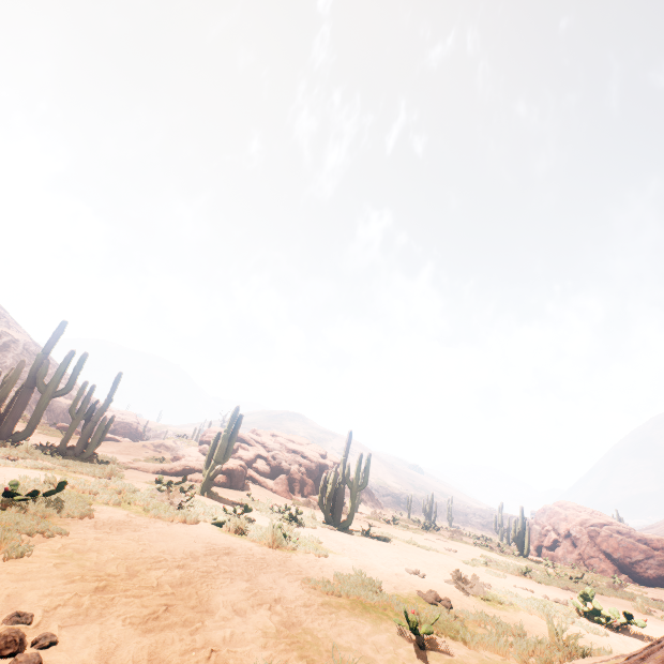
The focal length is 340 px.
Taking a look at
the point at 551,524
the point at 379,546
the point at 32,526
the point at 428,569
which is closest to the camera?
the point at 32,526

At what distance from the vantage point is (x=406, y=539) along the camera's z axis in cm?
1610

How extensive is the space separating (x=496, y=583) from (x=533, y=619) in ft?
13.0

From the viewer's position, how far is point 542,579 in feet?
40.2

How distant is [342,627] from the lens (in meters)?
3.85

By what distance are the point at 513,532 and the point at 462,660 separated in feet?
74.4

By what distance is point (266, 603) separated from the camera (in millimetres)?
4010

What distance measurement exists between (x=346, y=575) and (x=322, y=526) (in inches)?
290

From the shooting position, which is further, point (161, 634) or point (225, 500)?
point (225, 500)

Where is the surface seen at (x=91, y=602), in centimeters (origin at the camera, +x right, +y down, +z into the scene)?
(-211, 238, 297)

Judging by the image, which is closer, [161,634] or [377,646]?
[161,634]

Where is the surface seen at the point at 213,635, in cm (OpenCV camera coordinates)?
(-102, 262, 293)

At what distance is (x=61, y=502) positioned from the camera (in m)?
6.10

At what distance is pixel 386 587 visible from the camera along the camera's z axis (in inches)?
242

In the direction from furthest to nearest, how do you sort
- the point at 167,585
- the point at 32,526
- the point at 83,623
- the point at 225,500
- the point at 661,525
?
the point at 661,525 > the point at 225,500 > the point at 32,526 > the point at 167,585 > the point at 83,623

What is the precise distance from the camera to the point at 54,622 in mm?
2548

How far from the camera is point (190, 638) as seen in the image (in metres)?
2.79

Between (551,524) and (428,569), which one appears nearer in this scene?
(428,569)

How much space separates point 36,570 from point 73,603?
31.8 inches

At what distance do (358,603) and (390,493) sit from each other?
68048 mm

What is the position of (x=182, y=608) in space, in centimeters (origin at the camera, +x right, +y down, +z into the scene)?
(-145, 270, 330)

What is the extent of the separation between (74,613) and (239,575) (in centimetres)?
243

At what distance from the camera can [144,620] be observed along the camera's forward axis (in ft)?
9.55
